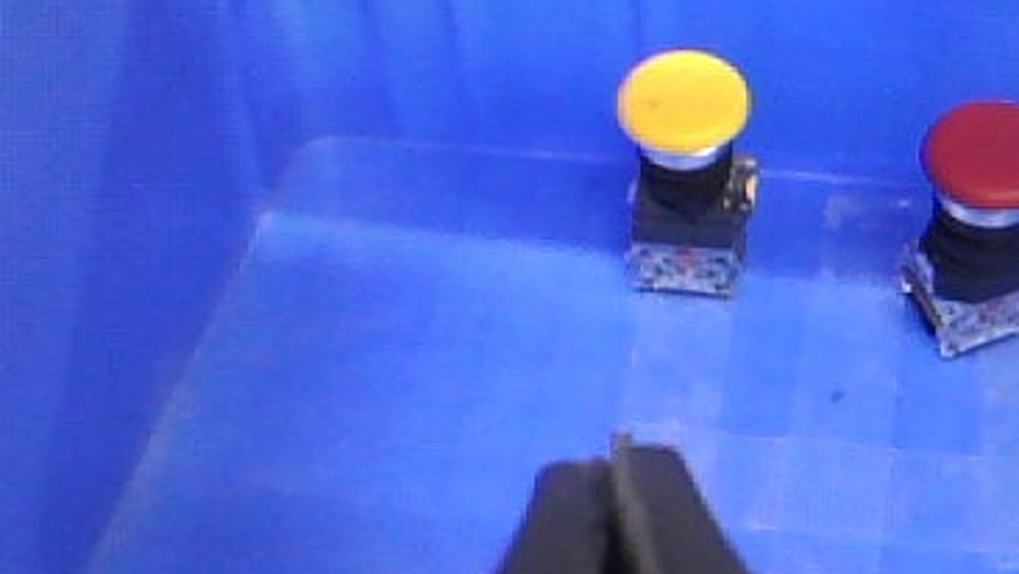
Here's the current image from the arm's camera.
The yellow button at [686, 101] has a depth from the camera of 15 inches.
From the viewpoint of this photo, the red button at [995, 157] is 14 inches away.
The estimated distance from the red button at [995, 157] to the yellow button at [686, 101] is 3 inches.
